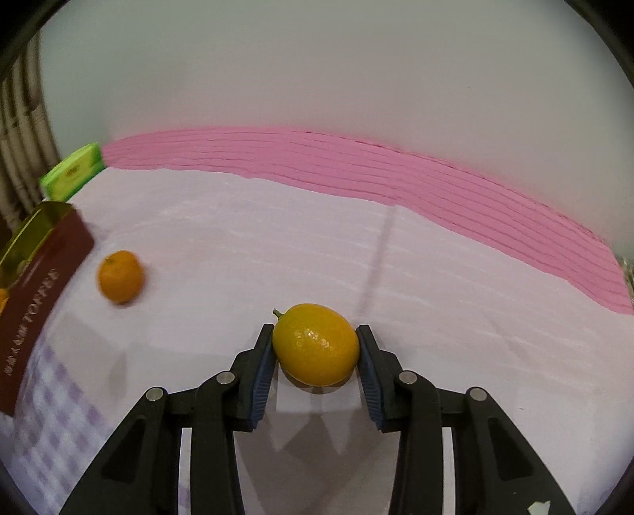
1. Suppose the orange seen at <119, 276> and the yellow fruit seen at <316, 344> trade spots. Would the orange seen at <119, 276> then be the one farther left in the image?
no
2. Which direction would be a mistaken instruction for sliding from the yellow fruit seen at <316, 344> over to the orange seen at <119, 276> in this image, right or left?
right
